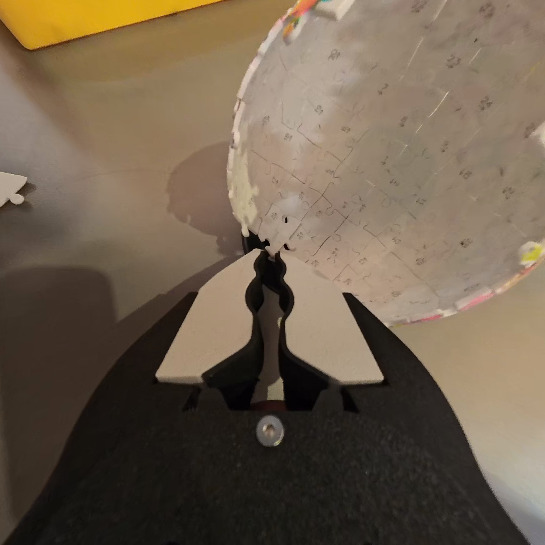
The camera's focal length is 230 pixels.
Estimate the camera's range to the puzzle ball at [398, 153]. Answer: About 11.4 cm
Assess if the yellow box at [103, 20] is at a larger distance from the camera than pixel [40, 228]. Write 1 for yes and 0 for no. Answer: 1
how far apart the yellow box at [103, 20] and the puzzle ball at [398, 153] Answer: About 21.1 cm
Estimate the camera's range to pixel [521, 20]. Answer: About 7.3 cm
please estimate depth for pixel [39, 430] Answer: About 10.8 cm
